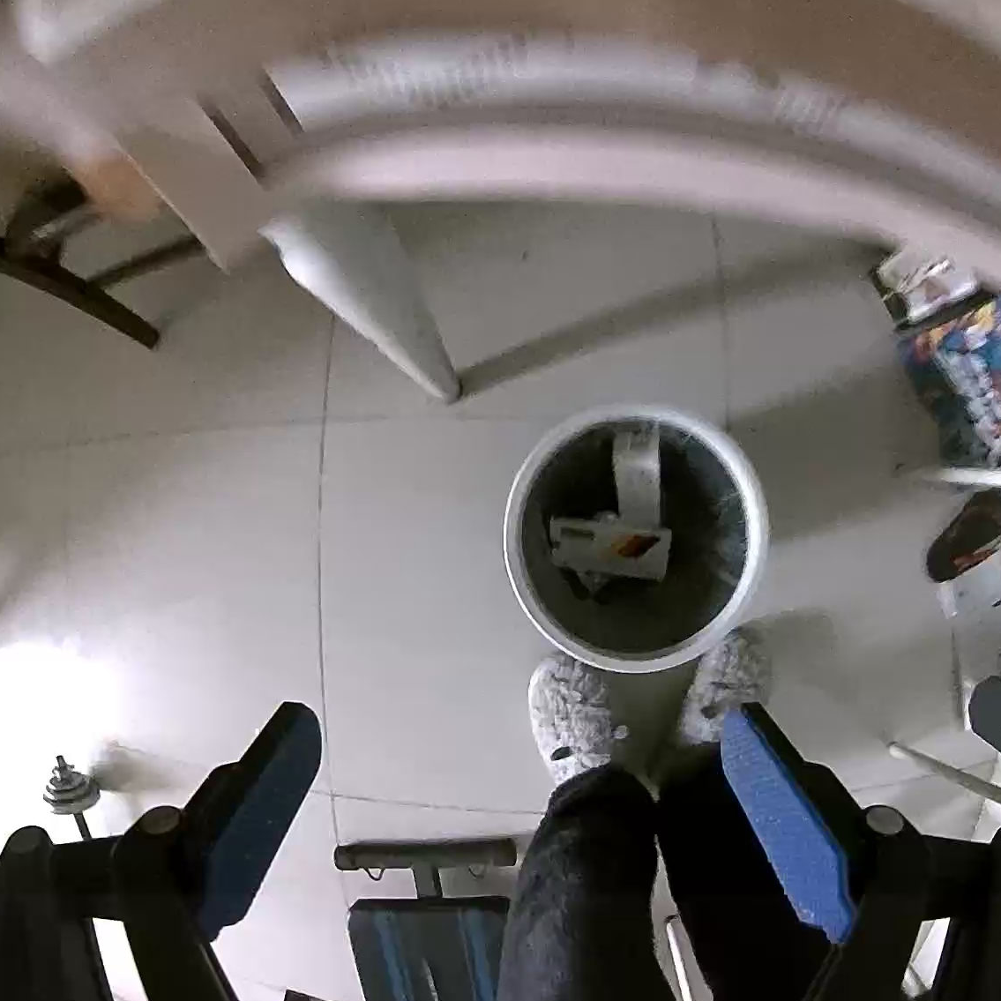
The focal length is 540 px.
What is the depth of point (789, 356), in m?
0.729
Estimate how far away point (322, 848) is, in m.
0.802
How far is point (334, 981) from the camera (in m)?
0.820
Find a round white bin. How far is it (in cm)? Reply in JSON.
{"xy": [690, 607], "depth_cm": 56.4}
